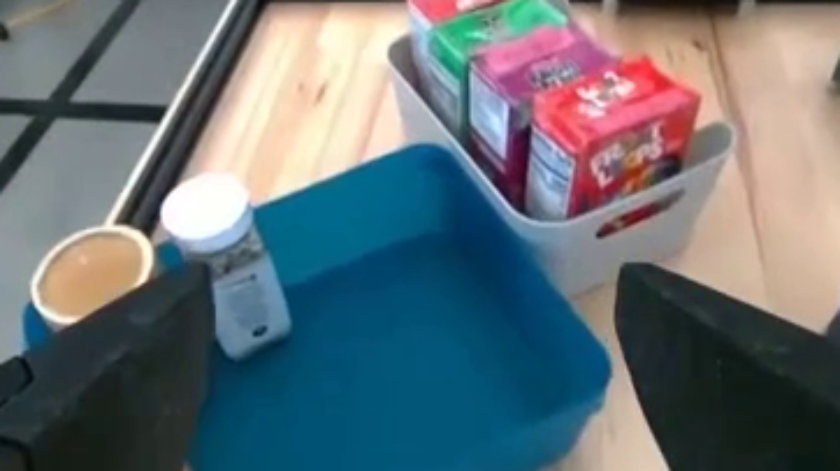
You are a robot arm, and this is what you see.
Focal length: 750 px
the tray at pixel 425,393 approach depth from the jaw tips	24.7cm
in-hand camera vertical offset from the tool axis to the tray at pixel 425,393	down 19.7cm
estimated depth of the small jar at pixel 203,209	37.7cm
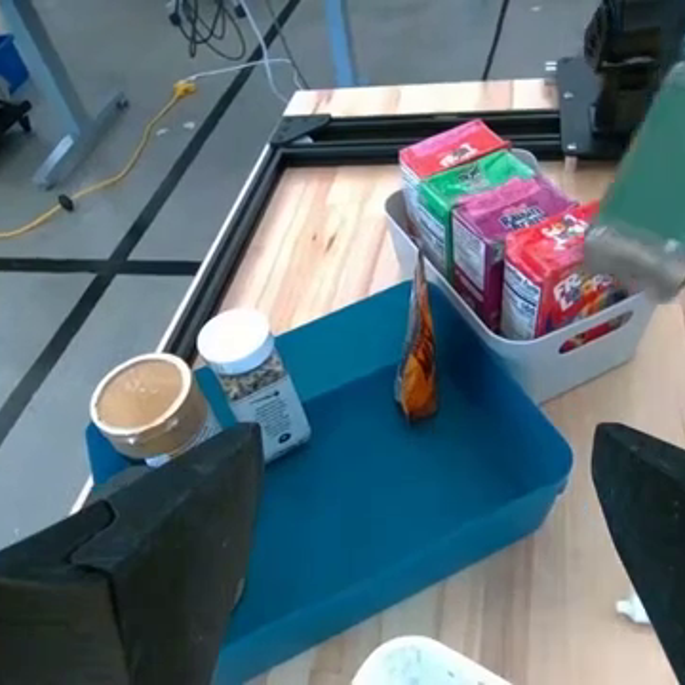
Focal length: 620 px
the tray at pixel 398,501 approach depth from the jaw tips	24.9cm
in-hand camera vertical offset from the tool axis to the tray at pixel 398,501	down 17.7cm
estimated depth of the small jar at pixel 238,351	36.3cm
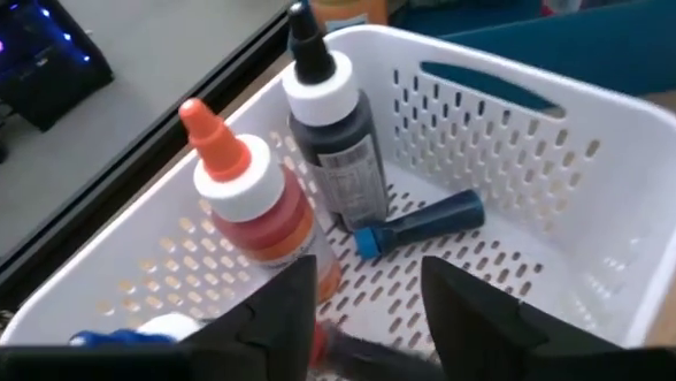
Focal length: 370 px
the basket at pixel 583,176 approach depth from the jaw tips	4.5cm
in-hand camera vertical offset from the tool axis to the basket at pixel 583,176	up 1.8cm
